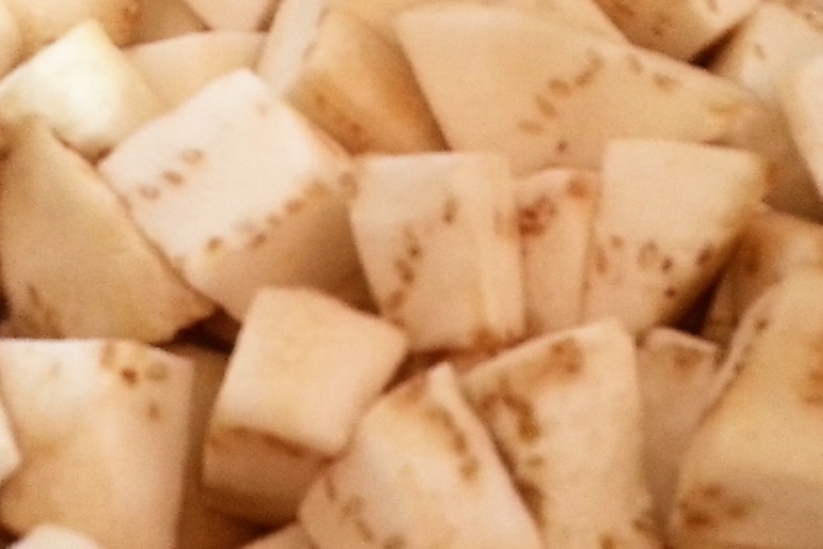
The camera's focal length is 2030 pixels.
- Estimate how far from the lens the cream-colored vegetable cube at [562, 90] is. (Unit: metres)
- roughly 0.206 m
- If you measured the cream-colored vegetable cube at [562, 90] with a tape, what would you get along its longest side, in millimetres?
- roughly 37 mm
